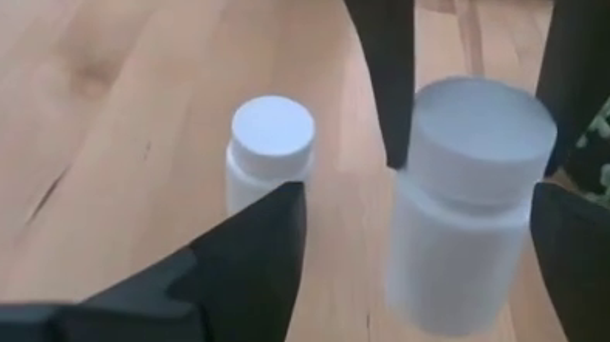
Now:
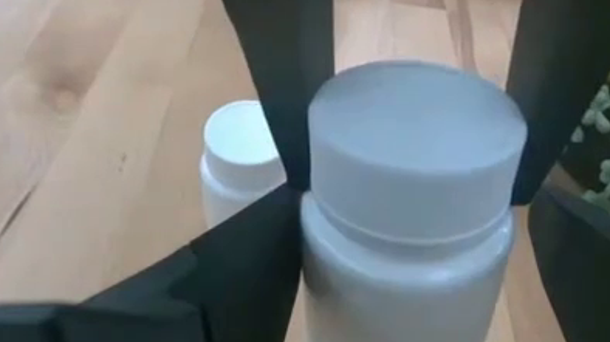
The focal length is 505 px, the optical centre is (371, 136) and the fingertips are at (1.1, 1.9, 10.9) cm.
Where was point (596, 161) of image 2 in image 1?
[598, 166]
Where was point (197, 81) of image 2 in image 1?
[218, 74]
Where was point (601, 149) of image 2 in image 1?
[602, 154]
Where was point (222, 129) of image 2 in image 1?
[249, 121]
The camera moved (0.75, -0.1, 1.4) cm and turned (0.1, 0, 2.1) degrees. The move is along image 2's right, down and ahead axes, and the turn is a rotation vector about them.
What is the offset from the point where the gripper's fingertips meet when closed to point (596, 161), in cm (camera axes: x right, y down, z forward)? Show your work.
Same point in image 1: (598, 166)
Lens distortion: small
With the camera's turn undone = (598, 166) rotated by (-0.1, 0, -2.1) degrees = (599, 159)
Disparity in x = 599 − 596 = 3 px, too small to triangulate
Depth ≈ 26.6 cm
Right of the camera = (x − centre x) × depth ÷ focal length = (596 − 371) × 26.6 ÷ 505 = 11.9 cm
Down from the camera = (y − centre y) × depth ÷ focal length = (161 − 136) × 26.6 ÷ 505 = 1.3 cm
Offset = (right, down, depth) − fingertips = (11.9, 1.3, 26.6) − (1.1, 1.9, 10.9) = (10.8, -0.6, 15.7) cm
Between the fingers? no
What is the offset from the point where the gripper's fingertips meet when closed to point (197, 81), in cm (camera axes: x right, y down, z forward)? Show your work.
Same point in image 1: (218, 74)
Lens distortion: small
With the camera's turn undone = (218, 74) rotated by (-0.1, 0, -2.1) degrees = (216, 81)
Disparity in x = 216 − 197 = 19 px
Pixels from centre = 216 − 371 = -155 px
Depth = (focal length × move right − pixels from centre × move ahead) ÷ disparity = (505 × 0.75 − (-155) × 1.4) ÷ 19 = (378.75 − (-217)) ÷ 19 = 595.75 ÷ 19 = 31.4 cm
Right of the camera = (x − centre x) × depth ÷ focal length = (197 − 371) × 31.4 ÷ 505 = -10.8 cm
Down from the camera = (y − centre y) × depth ÷ focal length = (81 − 136) × 31.4 ÷ 505 = -3.4 cm
Offset = (right, down, depth) − fingertips = (-10.8, -3.4, 31.4) − (1.1, 1.9, 10.9) = (-11.9, -5.3, 20.5) cm
Between the fingers? no
